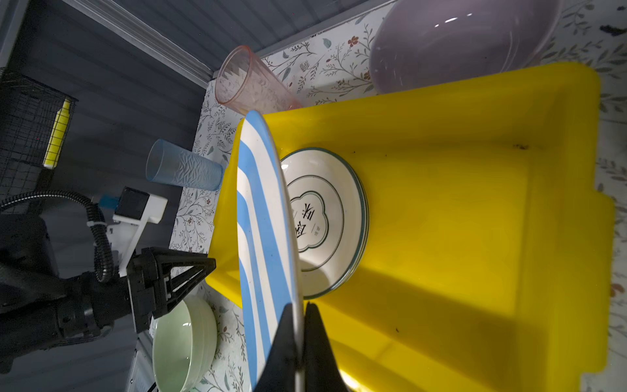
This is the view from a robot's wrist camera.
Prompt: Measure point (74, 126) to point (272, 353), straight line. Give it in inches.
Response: roughly 27.8 inches

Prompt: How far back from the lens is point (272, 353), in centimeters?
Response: roughly 6.7 centimeters

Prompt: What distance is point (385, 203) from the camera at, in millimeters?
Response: roughly 281 millimeters

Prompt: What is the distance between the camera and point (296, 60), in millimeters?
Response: roughly 448 millimeters

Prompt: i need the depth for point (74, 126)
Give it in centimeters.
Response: roughly 50.9 centimeters

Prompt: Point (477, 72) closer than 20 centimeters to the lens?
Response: no

